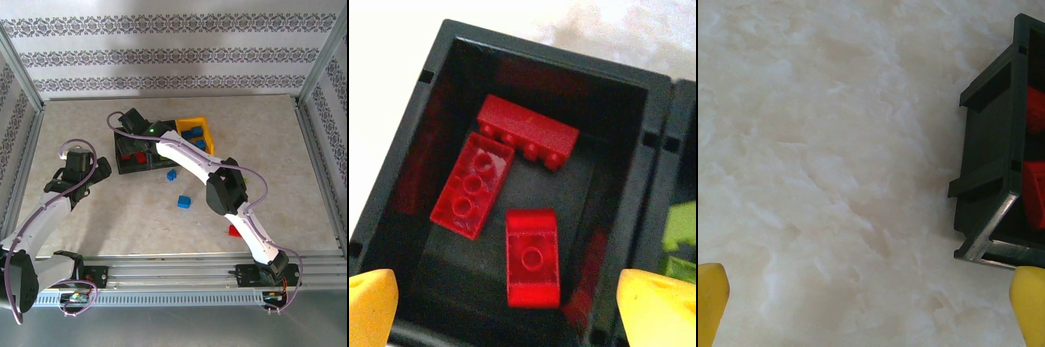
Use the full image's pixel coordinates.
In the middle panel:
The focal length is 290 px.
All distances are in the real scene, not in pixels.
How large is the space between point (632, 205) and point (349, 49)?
253 millimetres

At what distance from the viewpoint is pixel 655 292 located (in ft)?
0.246

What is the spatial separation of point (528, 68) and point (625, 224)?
92 millimetres

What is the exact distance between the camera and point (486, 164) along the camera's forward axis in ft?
0.636

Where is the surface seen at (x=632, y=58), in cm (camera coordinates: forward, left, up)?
(23.1, -8.7, 9.2)

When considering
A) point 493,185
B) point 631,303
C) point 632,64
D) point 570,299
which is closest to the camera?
point 631,303

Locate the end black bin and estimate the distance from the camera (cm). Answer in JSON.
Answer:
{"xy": [416, 137], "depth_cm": 13.8}

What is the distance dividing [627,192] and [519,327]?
121 millimetres

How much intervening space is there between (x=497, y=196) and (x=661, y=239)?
4.43 inches

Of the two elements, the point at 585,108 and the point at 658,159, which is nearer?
the point at 658,159

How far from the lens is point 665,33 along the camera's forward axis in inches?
9.25

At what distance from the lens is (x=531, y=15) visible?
239 mm

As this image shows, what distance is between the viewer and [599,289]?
12.2 centimetres

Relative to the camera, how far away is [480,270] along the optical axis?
19.6 centimetres

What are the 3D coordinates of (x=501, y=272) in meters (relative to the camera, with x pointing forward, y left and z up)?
(0.195, 0.014, -0.068)

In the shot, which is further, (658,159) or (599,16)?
(599,16)

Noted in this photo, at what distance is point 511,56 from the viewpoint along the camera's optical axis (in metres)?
0.145

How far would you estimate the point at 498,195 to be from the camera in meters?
0.206
